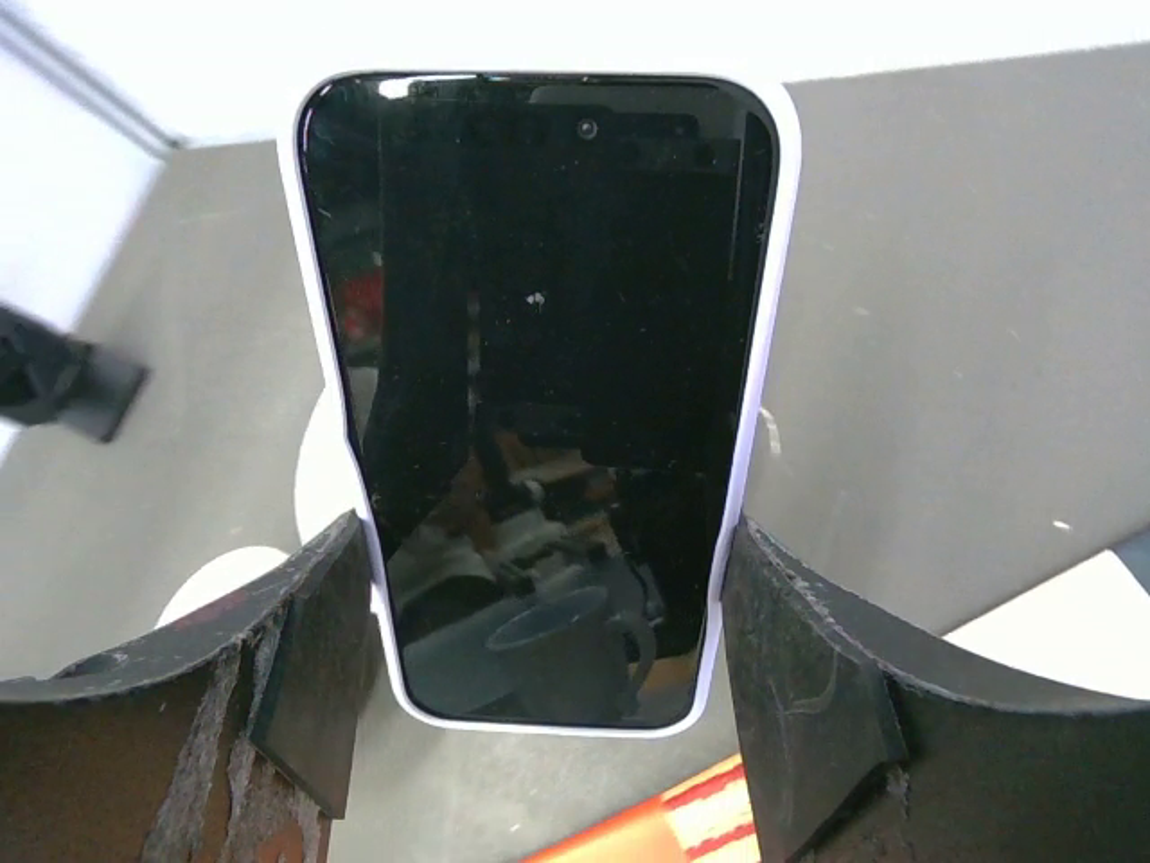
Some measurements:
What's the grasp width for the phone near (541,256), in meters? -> 0.073 meters
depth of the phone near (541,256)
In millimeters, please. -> About 107 millimeters.
